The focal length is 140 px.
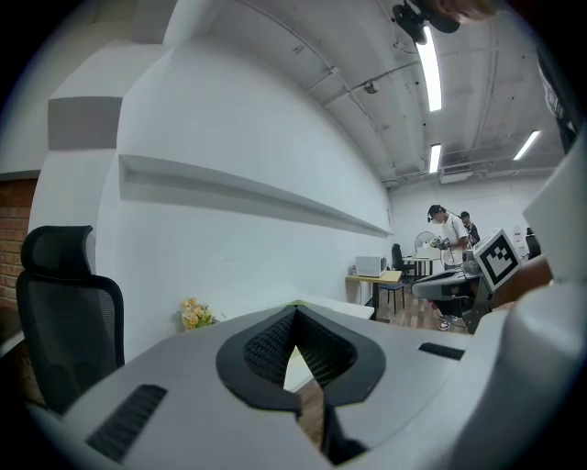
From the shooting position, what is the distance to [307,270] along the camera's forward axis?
120.1 cm

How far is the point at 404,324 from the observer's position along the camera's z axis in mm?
1454

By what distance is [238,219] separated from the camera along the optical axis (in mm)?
822

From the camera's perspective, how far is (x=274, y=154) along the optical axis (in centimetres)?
85.3

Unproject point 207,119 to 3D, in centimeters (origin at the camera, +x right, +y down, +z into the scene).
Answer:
(-46.6, -62.2, 54.4)

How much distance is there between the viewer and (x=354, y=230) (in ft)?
6.600

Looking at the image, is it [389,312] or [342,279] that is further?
[389,312]

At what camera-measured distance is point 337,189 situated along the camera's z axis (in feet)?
4.704

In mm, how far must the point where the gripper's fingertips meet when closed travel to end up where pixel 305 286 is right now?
1132

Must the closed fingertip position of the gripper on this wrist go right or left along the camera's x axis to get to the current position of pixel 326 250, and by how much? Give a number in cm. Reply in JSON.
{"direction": "right", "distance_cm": 32.8}

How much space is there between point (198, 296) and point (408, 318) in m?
2.664

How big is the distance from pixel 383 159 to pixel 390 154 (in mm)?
204

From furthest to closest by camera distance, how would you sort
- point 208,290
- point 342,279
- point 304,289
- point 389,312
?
point 389,312 → point 342,279 → point 304,289 → point 208,290

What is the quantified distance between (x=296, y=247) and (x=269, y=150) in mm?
759

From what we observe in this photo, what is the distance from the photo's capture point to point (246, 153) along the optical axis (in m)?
0.705

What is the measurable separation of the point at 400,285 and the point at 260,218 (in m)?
2.439

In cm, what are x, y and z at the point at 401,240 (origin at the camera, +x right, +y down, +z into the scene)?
(360.1, 20.6, 397.7)

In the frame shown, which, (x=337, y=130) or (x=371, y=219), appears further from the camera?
(x=371, y=219)

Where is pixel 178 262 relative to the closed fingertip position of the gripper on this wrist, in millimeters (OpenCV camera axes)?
(-586, 87, 456)

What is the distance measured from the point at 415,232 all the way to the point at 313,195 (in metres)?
4.583

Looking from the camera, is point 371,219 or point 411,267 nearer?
point 371,219

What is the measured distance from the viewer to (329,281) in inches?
56.21

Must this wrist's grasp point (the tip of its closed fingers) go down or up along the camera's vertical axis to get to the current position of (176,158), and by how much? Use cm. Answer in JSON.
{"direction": "up", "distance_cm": 39.3}

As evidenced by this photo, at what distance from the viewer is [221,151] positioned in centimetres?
60.5

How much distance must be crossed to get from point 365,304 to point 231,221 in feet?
8.333

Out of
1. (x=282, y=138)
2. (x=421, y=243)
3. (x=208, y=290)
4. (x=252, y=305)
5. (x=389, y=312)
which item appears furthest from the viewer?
(x=421, y=243)

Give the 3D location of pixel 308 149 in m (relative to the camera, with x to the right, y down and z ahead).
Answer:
(0.133, -0.789, 1.149)
